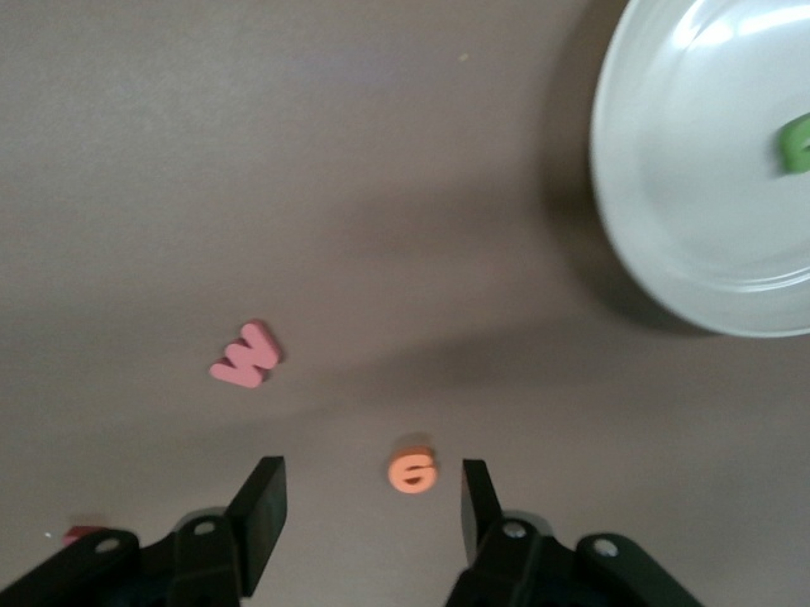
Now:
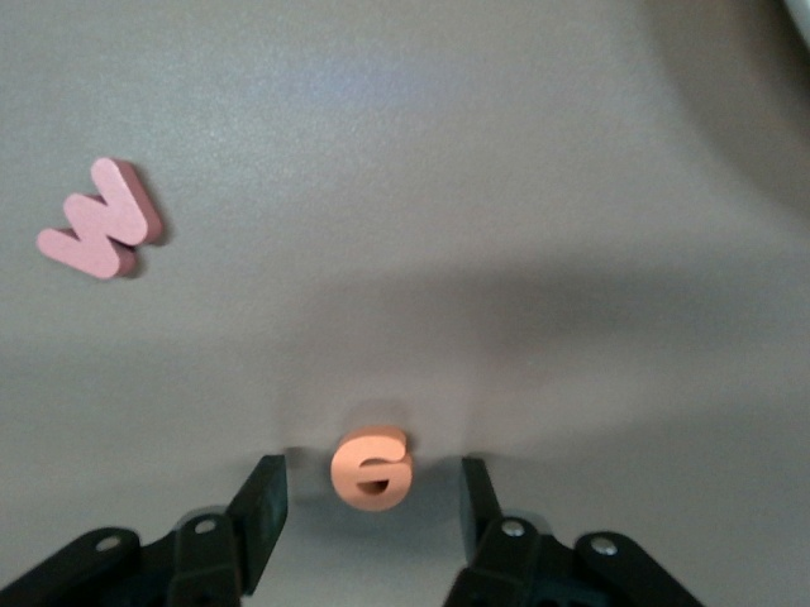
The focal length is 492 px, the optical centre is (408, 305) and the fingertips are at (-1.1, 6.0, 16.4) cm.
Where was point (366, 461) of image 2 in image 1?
[408, 467]
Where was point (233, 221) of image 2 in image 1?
[324, 348]
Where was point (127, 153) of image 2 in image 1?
[260, 316]
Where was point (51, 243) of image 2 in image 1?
[218, 371]
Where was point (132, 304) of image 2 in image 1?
[266, 398]
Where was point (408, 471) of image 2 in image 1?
[433, 470]
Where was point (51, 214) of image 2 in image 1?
[218, 355]
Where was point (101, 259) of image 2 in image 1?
[250, 377]
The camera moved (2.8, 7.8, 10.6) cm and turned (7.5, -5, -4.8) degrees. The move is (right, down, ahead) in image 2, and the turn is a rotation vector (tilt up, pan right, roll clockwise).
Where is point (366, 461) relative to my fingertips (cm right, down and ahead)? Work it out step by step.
In image 1: (408, 467)
Lens distortion: small
Without the rotation = (408, 467) rotated by (-7.5, 5, 4.8) degrees = (435, 544)
Disparity in y = 544 - 461 = 83 px
Pixels from centre = 544 - 305 = 239 px
Depth = (focal length * move down - pixels from centre * move ahead) / disparity = (492 * 7.8 - 239 * 10.6) / 83 = (3837.6 - 2533.4) / 83 = 1304.2 / 83 = 15.7 cm
Right of the camera = (x - centre x) * depth / focal length = (366 - 408) * 15.7 / 492 = -1.3 cm
Down from the camera = (y - centre y) * depth / focal length = (461 - 305) * 15.7 / 492 = 5.0 cm
From the fingertips = (right, down, depth) - fingertips = (-1.3, 5.0, 15.7) - (-1.1, 6.0, 16.4) = (-0.2, -1.0, -0.7) cm
Between the fingers? yes
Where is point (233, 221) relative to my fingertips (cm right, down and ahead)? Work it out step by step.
In image 1: (324, 348)
Lens distortion: small
Without the rotation = (324, 348) rotated by (-7.5, 5, 4.8) degrees = (360, 408)
Disparity in y = 408 - 221 = 187 px
Pixels from centre = 408 - 305 = 103 px
Depth = (focal length * move down - pixels from centre * move ahead) / disparity = (492 * 7.8 - 103 * 10.6) / 187 = (3837.6 - 1091.8) / 187 = 2745.8 / 187 = 14.7 cm
Right of the camera = (x - centre x) * depth / focal length = (233 - 408) * 14.7 / 492 = -5.2 cm
Down from the camera = (y - centre y) * depth / focal length = (221 - 305) * 14.7 / 492 = -2.5 cm
From the fingertips = (right, down, depth) - fingertips = (-5.2, -2.5, 14.7) - (-1.1, 6.0, 16.4) = (-4.1, -8.5, -1.7) cm
Between the fingers? no
